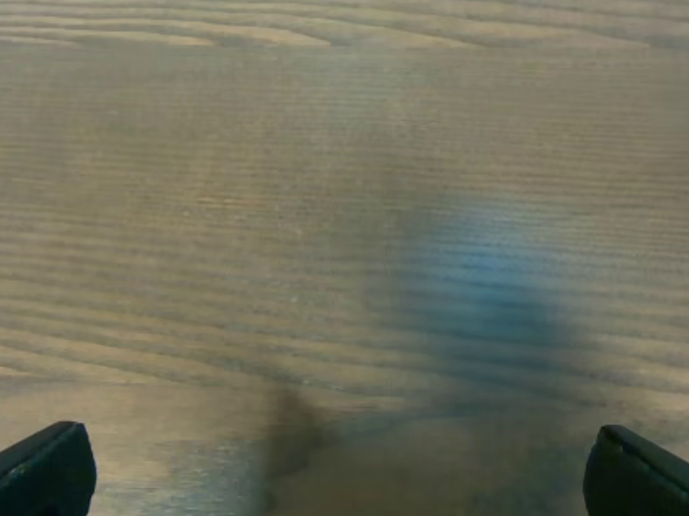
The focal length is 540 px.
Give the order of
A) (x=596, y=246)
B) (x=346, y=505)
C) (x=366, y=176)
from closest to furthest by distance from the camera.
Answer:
1. (x=346, y=505)
2. (x=596, y=246)
3. (x=366, y=176)

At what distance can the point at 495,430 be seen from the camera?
0.587 feet

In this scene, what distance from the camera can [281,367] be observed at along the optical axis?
0.192 meters

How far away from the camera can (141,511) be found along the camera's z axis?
170 mm

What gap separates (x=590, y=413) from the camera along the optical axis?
18.1 centimetres

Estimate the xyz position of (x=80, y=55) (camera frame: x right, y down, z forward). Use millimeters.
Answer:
(-139, -106, 279)

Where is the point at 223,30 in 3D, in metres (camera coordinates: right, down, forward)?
(-0.065, -0.121, 0.285)

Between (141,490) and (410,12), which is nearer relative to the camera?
(141,490)

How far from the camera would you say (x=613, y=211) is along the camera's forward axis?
221 mm

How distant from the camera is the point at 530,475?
0.172 metres

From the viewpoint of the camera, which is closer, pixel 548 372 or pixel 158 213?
pixel 548 372

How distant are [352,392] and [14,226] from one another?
16.1cm

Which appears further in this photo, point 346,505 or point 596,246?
point 596,246

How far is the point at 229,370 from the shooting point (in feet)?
0.631

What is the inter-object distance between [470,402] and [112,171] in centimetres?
18.0

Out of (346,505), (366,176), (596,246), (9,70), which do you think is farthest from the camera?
(9,70)

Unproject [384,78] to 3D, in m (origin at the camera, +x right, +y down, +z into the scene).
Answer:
(0.019, -0.087, 0.263)

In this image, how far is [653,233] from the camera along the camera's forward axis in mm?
215

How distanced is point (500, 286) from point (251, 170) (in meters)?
0.116

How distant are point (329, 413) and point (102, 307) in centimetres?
9.8

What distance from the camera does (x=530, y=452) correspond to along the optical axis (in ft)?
0.576

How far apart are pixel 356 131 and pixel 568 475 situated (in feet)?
0.530

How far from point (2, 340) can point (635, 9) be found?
335mm
